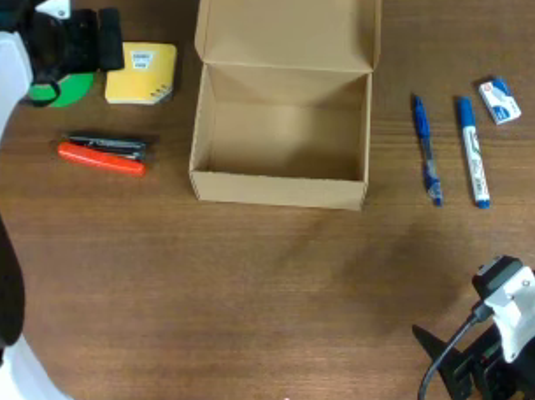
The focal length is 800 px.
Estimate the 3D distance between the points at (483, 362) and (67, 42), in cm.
49.9
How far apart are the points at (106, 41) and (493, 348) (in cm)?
49.5
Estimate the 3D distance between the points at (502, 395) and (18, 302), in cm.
44.4
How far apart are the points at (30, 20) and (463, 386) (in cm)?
49.8
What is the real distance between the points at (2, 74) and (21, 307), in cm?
17.9
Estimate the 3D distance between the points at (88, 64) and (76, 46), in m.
0.02
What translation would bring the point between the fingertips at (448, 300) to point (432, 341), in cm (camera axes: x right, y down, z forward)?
-2.5, 2.5, -5.5
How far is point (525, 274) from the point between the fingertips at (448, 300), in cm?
8.4
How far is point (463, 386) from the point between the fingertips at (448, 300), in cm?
9.9
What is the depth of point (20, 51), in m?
0.63
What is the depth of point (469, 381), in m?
0.73
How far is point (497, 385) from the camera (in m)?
0.72
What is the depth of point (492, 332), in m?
0.72
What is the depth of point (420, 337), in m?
0.77
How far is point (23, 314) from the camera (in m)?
0.53
